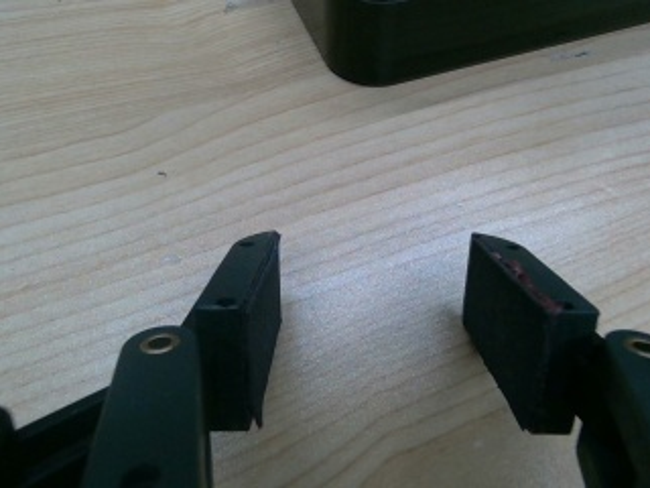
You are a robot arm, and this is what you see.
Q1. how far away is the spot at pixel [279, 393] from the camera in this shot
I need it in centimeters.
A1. 10.0 centimeters

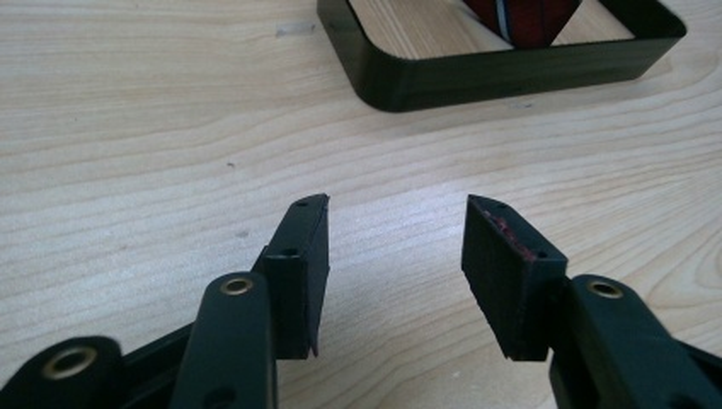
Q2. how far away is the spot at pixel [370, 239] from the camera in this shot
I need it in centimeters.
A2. 13.8 centimeters

